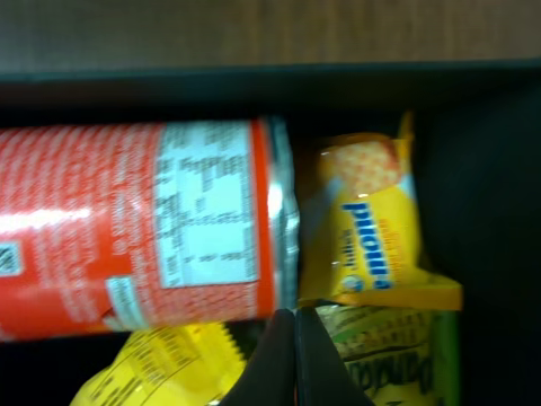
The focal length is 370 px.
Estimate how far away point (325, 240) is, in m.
0.134
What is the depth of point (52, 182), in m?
0.091
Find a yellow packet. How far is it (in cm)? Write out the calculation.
Location: (354, 175)
Edges: (375, 133), (381, 304)
Span in pixels = √((381 - 375)² + (304 - 133)²) = 171 px
True span ≈ 6.4 cm
Distance = focal length · true span / span in pixels = 370 · 6.4 / 171 = 13.8 cm
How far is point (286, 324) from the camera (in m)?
0.084
